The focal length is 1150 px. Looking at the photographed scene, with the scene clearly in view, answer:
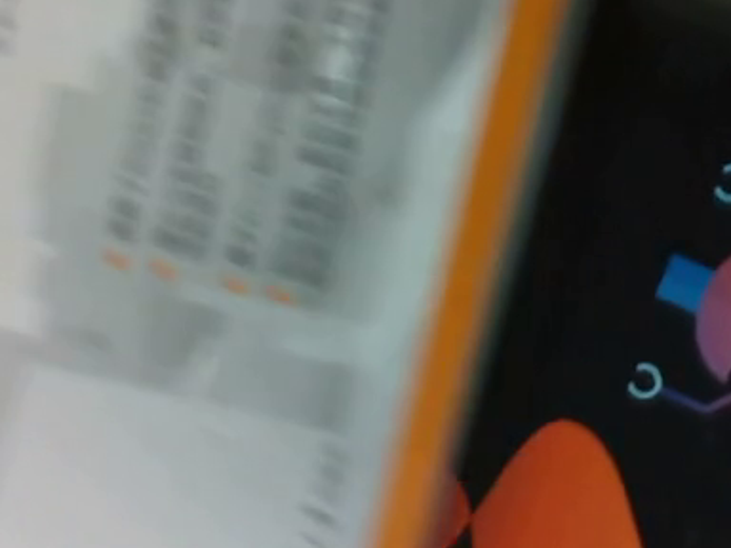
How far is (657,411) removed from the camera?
0.207 m

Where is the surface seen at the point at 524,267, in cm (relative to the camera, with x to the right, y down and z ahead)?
(3.1, -0.1, 22.1)

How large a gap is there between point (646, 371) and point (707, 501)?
2.5 cm

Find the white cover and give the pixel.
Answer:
[158, 234]

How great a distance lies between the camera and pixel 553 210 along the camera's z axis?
0.218m

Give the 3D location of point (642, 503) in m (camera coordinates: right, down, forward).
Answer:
(0.051, 0.042, 0.208)

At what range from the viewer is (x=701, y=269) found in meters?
0.203

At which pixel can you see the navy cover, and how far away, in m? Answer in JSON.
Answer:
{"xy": [728, 366], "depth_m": 0.200}

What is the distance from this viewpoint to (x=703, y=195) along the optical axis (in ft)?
0.666

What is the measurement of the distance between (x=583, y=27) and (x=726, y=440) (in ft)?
0.264

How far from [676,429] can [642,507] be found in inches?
0.63

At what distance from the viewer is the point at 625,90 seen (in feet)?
0.691

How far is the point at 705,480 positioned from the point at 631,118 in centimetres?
6.7

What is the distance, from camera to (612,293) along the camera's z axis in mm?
212

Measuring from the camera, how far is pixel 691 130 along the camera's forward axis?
0.204 m

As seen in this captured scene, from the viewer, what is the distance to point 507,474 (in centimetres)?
22.2
